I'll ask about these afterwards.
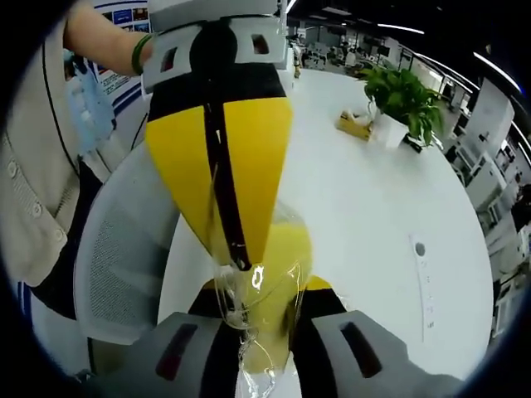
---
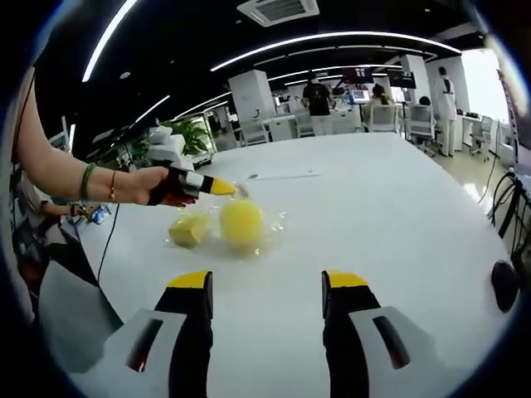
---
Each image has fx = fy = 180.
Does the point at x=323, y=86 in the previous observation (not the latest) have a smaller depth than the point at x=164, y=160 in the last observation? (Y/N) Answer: N
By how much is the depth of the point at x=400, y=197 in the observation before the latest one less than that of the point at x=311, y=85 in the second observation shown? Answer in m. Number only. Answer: 1.895
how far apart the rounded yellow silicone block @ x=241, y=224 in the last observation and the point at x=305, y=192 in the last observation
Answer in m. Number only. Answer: 0.216
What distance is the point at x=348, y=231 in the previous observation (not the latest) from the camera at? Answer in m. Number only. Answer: 0.350
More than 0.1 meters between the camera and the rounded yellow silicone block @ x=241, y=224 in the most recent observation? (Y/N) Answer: Y
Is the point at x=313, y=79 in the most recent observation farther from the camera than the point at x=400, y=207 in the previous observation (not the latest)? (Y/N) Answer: Y
